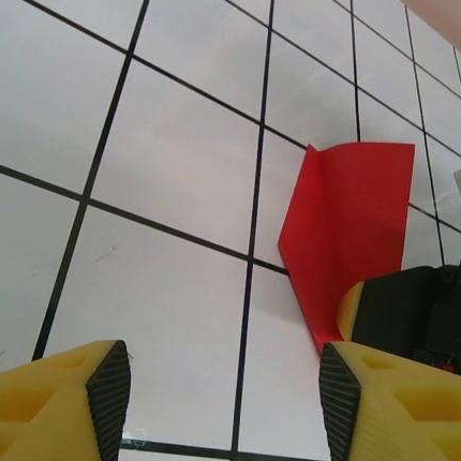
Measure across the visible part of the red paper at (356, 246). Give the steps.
True size ≈ 7.4 cm
Edge pixels: (280, 238), (402, 252)
Size in pixels = √((402 − 280)² + (252 − 238)²) = 123 px
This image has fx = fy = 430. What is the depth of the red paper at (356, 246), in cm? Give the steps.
Distance from the camera = focal length × true size ÷ size in pixels = 430 × 7.4 ÷ 123 = 25.9 cm
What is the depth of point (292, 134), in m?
0.308
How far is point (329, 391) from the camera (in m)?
0.087
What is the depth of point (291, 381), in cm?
23.2
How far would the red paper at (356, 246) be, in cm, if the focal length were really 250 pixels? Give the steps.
Distance from the camera = focal length × true size ÷ size in pixels = 250 × 7.4 ÷ 123 = 15.0 cm
